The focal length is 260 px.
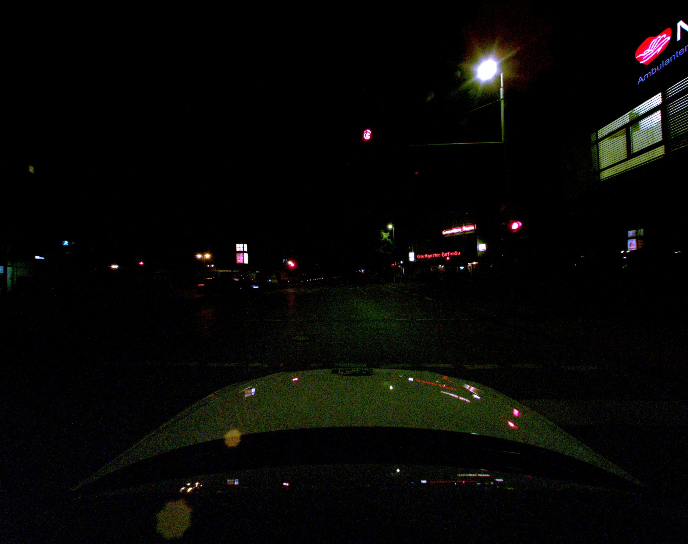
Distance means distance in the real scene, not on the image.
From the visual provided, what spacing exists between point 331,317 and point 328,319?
0.26 metres

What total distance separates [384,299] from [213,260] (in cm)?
2357

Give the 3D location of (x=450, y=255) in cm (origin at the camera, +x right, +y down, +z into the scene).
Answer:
(1202, -170, 3054)

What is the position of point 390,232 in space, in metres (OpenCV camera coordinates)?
(6.57, -5.93, 40.15)

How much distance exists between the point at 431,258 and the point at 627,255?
24815 millimetres

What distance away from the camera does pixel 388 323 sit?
7672 mm

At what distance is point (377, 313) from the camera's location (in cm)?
942

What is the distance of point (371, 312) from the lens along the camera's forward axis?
9779 millimetres

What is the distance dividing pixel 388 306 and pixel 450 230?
27.8 metres

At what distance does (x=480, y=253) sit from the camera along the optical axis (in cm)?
3298

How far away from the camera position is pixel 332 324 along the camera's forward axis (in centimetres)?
765

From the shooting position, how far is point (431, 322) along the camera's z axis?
7.79 m

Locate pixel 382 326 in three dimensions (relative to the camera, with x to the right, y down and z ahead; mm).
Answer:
(927, 1541, 7177)

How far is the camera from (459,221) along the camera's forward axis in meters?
34.9

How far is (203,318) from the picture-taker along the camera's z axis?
9.19 meters

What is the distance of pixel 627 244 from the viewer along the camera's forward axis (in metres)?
13.5

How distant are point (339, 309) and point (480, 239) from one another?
94.6 ft
